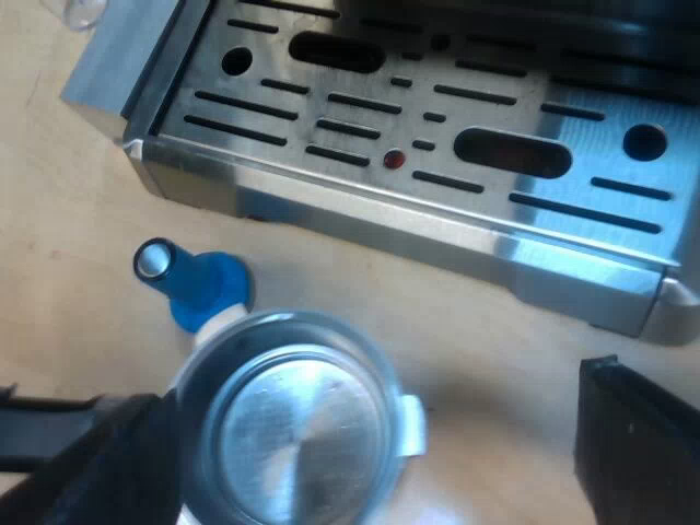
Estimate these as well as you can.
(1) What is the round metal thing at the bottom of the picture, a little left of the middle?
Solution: It is a portafilter, seen from above.
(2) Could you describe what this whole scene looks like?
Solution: A slotted stainless steel drip tray, apparently part of an espresso machine, sits on a light wooden surface. In front of it are a blue tamper-like object and a round metal portafilter with a black handle. Dark gripper fingers show at the lower edges of the picture.
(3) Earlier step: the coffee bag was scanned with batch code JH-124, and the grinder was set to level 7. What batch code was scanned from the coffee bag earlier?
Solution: The batch code was JH-124.
(4) The blue tamper at pixel [202, 288] from the spot at pixel [342, 95], distance in inches? Reply in plain English.
Solution: The real-world distance between the blue tamper at pixel [202, 288] and the spot at pixel [342, 95] is approximately 5.1 inches.
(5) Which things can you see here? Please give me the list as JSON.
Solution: ["metal drip tray", "blue tamper", "portafilter", "wooden table", "gripper fingers"]
(6) Estimate depth: the blue tamper at pixel [202, 288]. (Unit: inches) Reply in plain English.
Solution: The blue tamper at pixel [202, 288] is at a depth of 14.5 inches.
(7) What's the distance from my viewpoint to the spot at pixel [34, 283] in inches? Reply in plain English.
Solution: The spot at pixel [34, 283] lies at roughly 17.5 inches from the camera.
